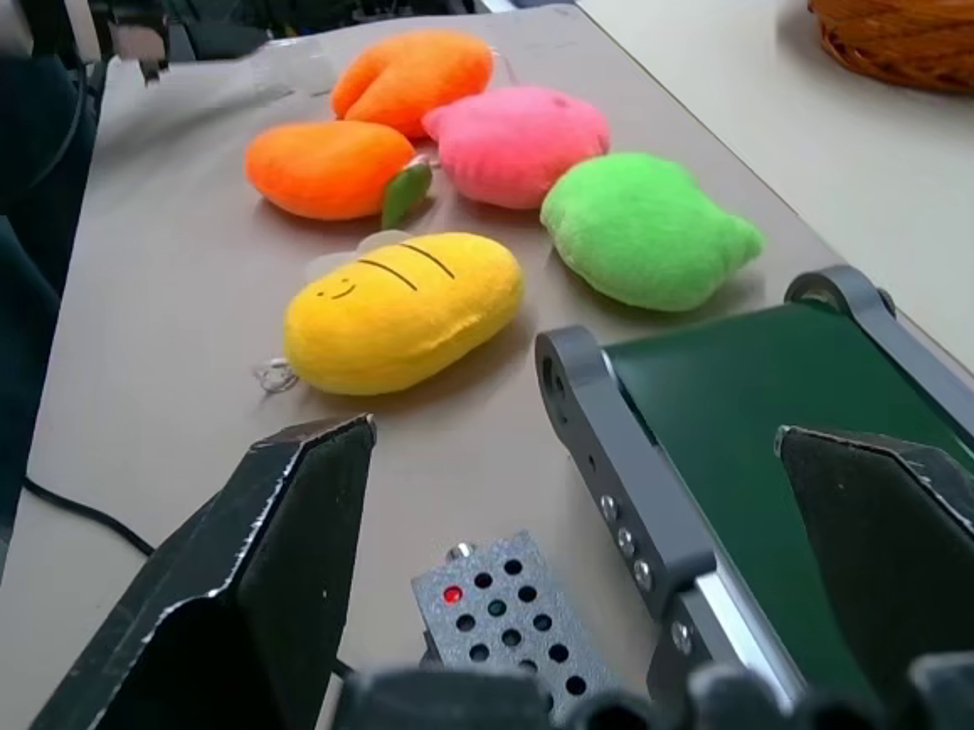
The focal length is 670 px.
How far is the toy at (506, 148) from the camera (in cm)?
36.8
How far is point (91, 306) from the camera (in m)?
0.327
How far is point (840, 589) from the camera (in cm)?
8.5
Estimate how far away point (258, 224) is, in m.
0.379
